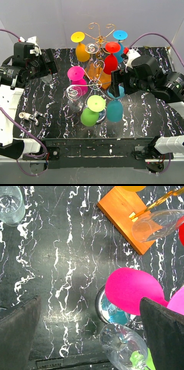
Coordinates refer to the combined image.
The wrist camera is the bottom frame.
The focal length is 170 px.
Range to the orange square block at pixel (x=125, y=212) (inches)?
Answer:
About 19.9 inches.
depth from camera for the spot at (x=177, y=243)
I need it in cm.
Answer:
About 59.6 centimeters.
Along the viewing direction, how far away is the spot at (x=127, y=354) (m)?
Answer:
Roughly 0.262 meters.
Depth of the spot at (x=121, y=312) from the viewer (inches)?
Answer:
Roughly 20.1 inches.
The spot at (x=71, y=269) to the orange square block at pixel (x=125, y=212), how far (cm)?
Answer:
About 23.9 centimeters.
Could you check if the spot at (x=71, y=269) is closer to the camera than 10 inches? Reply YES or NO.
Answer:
NO
